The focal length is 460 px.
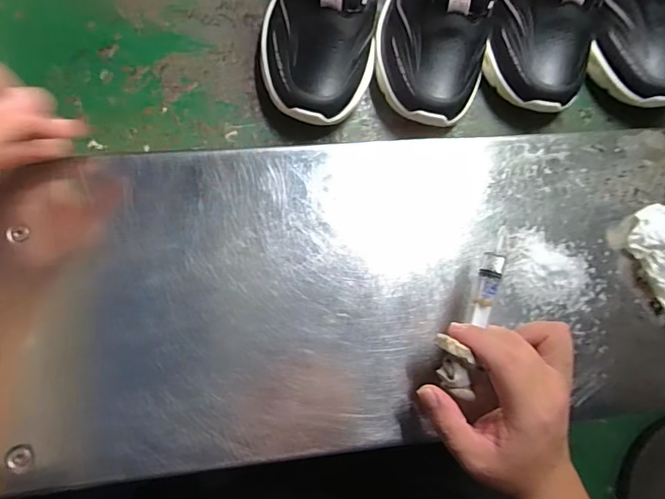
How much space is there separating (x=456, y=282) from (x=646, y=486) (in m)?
0.996

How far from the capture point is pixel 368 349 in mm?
350

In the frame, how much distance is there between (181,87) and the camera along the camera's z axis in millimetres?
393

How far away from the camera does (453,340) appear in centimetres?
30.5

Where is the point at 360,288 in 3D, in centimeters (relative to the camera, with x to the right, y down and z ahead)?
(2.2, 3.1, 35.6)

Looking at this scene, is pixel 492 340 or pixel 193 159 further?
pixel 193 159

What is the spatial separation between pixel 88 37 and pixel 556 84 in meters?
0.396

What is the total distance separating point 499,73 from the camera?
15.82 inches

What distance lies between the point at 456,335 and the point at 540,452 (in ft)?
0.285

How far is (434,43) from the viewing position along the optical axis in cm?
36.7

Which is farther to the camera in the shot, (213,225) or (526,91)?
(526,91)

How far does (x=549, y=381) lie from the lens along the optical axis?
0.997 feet

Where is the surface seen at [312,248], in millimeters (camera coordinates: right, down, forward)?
(-16, -1, 355)

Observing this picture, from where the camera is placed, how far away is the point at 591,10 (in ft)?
1.228

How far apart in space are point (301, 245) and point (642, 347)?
28.9 centimetres

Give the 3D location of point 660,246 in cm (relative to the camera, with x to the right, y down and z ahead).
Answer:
(25.9, -0.3, 36.7)

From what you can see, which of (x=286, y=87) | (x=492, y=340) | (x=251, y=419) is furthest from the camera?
(x=286, y=87)

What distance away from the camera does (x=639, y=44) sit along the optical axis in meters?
0.394

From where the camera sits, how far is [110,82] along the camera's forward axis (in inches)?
15.13

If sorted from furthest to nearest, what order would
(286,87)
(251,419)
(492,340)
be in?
(286,87) → (251,419) → (492,340)

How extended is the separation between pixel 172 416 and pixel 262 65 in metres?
0.286

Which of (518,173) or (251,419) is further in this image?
(518,173)

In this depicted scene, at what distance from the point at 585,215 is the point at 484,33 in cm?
16.9
